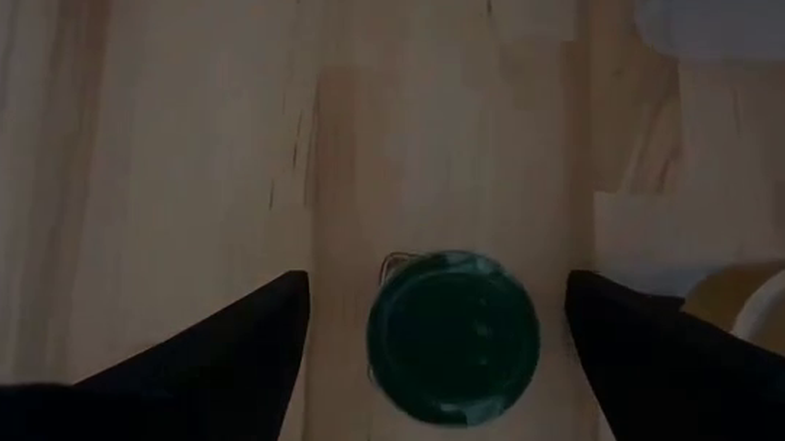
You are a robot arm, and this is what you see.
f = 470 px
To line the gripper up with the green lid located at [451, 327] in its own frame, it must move 12 mm down.
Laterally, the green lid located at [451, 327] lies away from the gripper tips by 3 mm to the right.
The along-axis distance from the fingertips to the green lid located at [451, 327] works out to 6 mm.
